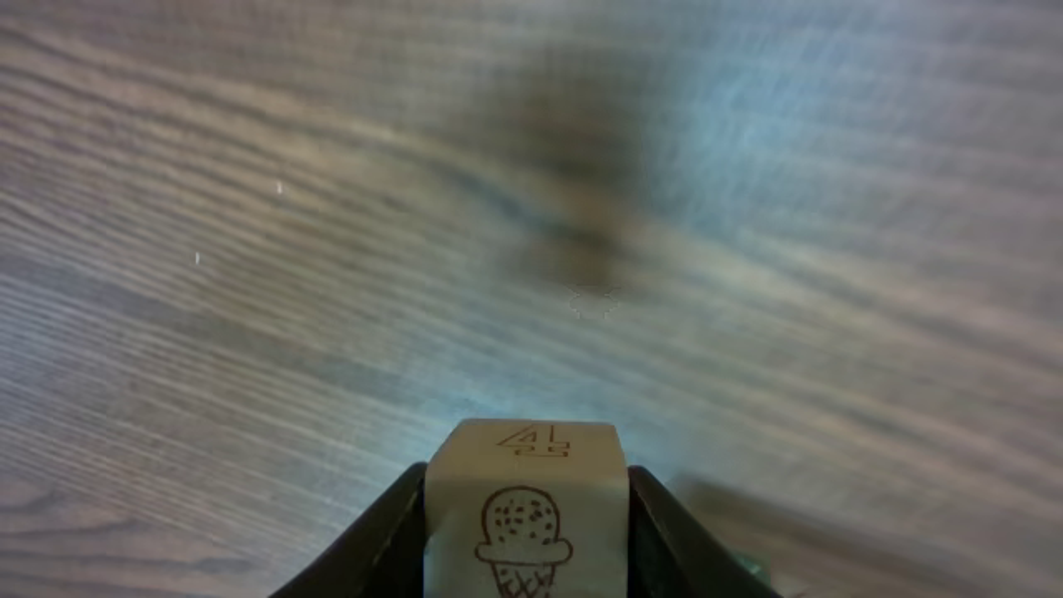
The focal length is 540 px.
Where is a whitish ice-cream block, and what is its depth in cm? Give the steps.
Position in the image: (525, 482)
Edge pixels: (426, 509), (627, 509)
Apparent size = 627 - 426 = 201 px
Real size ≈ 3.0 cm
Depth = focal length × real size / apparent size = 540 × 3.0 / 201 = 8.1 cm
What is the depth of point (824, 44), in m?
0.127
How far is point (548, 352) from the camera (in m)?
0.158
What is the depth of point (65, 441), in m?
0.196
